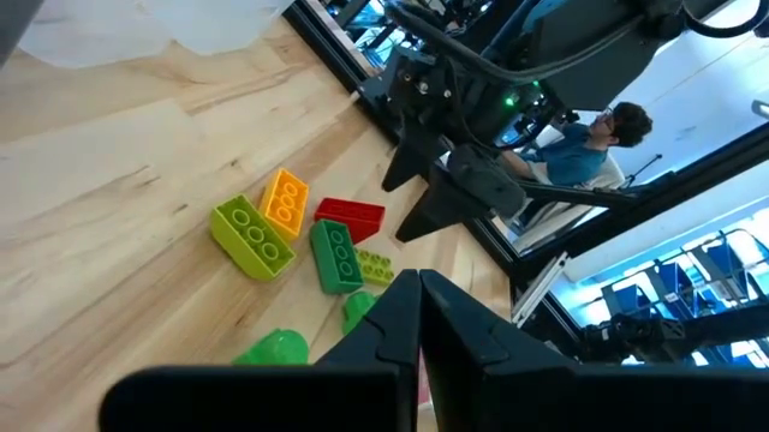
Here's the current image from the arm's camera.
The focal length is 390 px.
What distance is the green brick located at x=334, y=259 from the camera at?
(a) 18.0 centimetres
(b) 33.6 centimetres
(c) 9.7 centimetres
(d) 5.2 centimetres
b
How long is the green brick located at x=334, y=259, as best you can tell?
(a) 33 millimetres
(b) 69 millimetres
b
